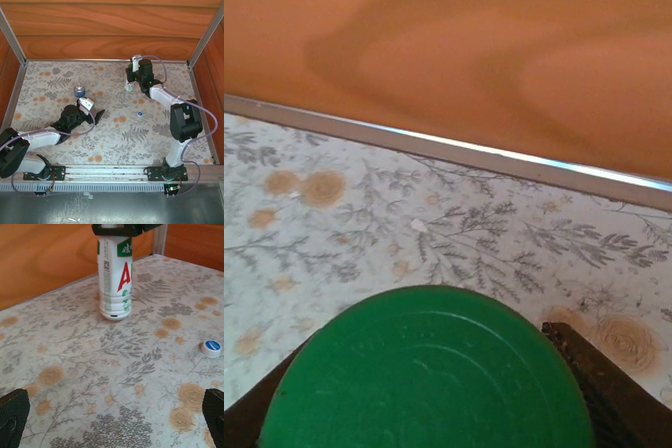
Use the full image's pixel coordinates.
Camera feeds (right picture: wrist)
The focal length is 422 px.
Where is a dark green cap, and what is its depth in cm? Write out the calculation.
Position in the image: (428, 377)
Opposite edges: (284, 373), (571, 373)
Apparent size = 571 - 284 = 287 px
True size ≈ 4.5 cm
Depth = focal length · true size / apparent size = 422 · 4.5 / 287 = 6.6 cm
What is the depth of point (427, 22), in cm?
33.5
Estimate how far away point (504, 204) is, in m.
0.34
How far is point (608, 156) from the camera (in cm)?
37.5
